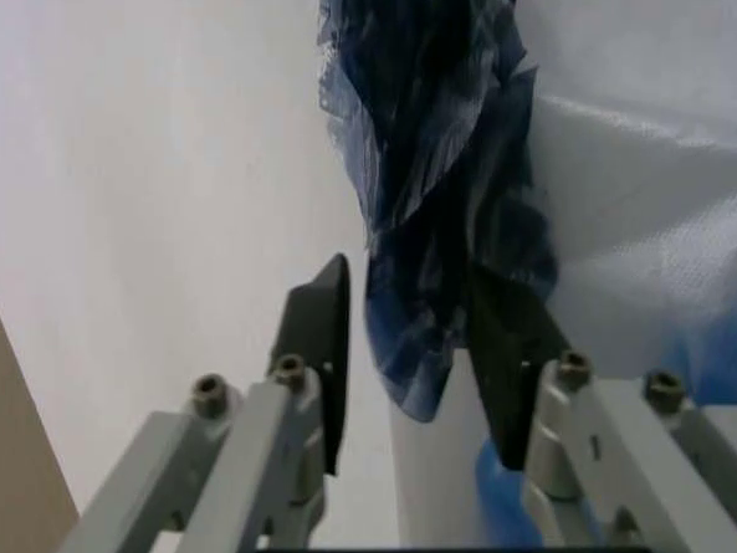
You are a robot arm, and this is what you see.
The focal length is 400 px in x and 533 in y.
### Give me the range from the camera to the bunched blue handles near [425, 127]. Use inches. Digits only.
4.2

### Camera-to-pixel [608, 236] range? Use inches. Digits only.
4.4

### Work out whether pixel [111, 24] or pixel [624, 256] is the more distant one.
pixel [111, 24]

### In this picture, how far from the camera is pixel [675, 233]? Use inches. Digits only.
3.9

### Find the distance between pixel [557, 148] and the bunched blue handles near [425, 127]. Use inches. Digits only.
1.6

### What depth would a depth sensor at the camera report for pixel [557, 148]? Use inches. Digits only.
4.5

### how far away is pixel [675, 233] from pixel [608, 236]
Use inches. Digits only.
0.6

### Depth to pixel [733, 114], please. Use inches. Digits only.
3.7

